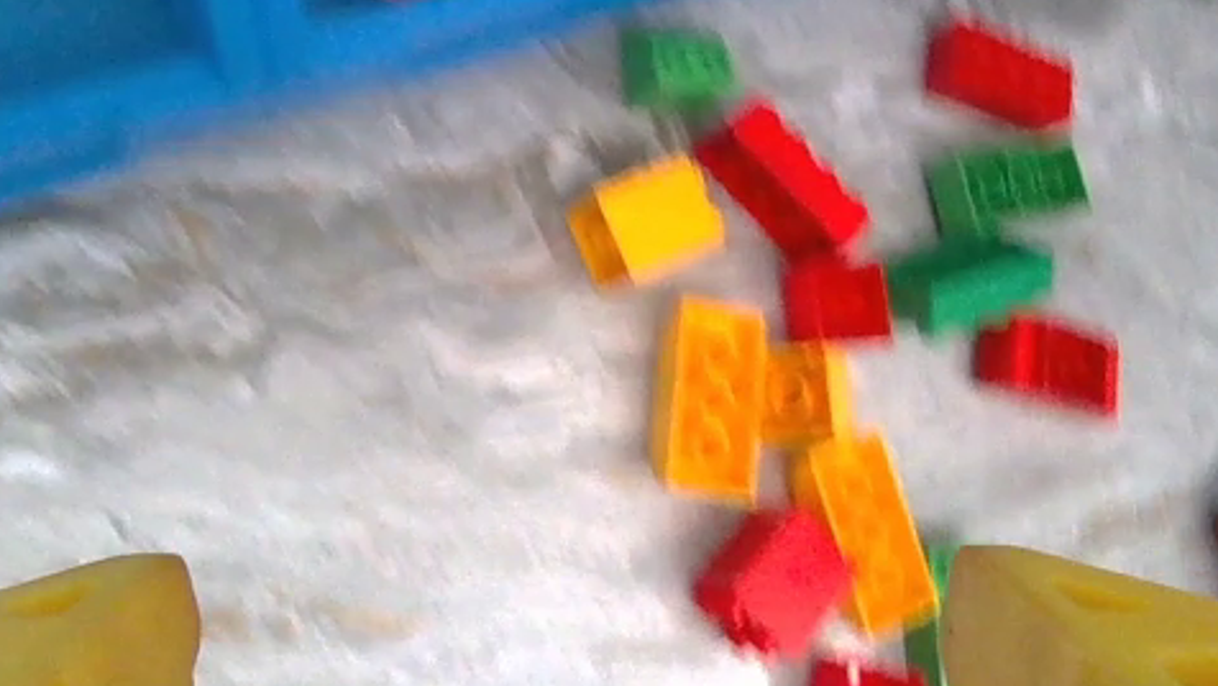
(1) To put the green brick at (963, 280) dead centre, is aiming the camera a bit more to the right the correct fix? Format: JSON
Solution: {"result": "yes"}
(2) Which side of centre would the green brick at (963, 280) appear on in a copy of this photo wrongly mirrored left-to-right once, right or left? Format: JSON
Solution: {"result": "left"}
